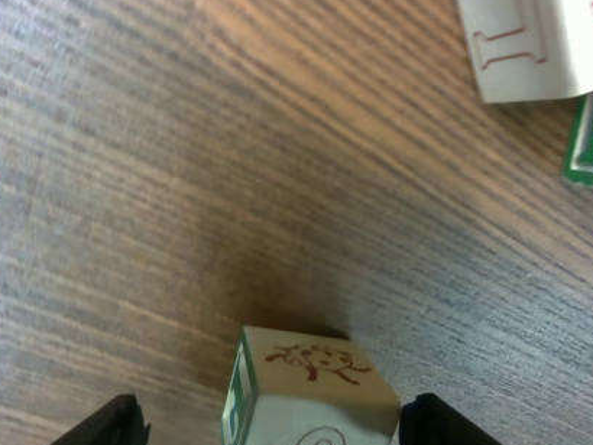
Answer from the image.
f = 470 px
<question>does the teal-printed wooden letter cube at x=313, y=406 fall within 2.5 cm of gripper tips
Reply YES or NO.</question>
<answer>YES</answer>
